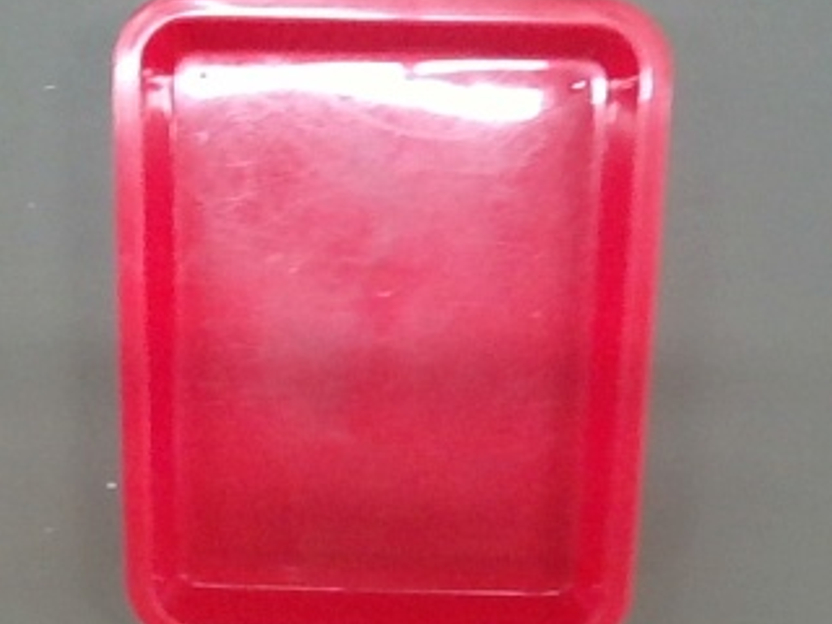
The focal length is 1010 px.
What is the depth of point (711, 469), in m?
0.54
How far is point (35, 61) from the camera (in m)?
0.51
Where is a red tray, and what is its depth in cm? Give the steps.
Pixel: (391, 196)
Edge pixels: (123, 321), (650, 327)
Apparent span = √((650 - 123)² + (327 - 321)²) = 527 px
Actual span ≈ 26.3 cm
Distance = focal length × actual span / apparent span = 1010 × 26.3 / 527 = 50.4 cm
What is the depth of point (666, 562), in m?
0.55
